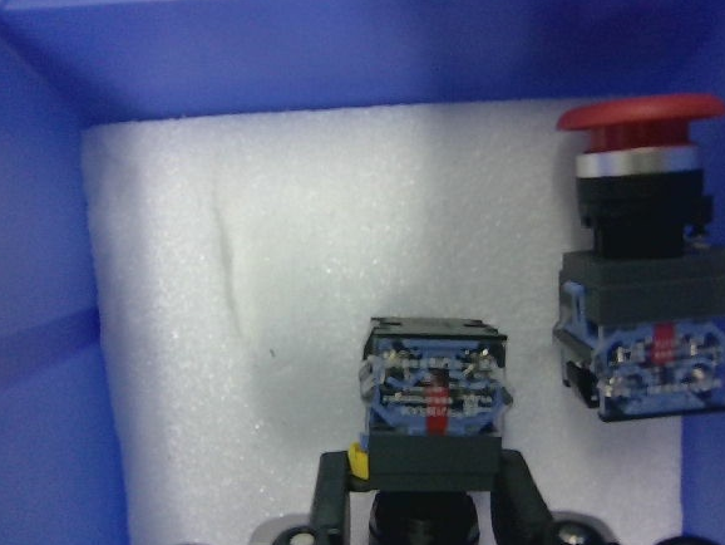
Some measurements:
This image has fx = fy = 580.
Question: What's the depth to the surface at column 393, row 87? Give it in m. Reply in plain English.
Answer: Along the camera's viewing axis, the surface at column 393, row 87 is 0.166 m out.

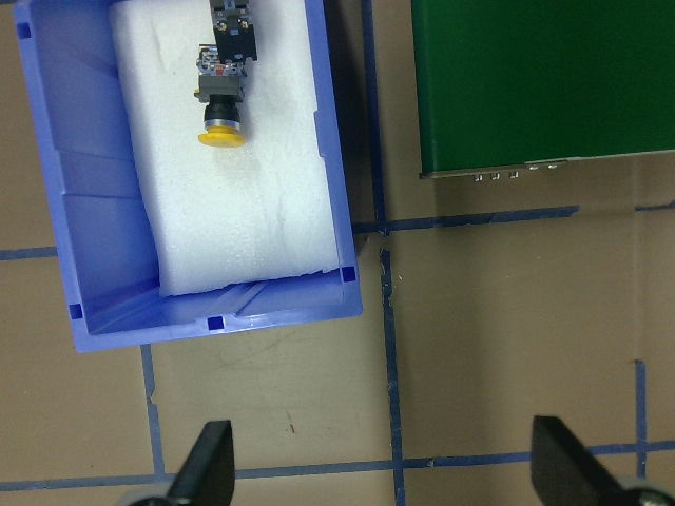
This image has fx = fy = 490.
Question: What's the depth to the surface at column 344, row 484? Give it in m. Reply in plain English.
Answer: Along the camera's viewing axis, the surface at column 344, row 484 is 0.491 m out.

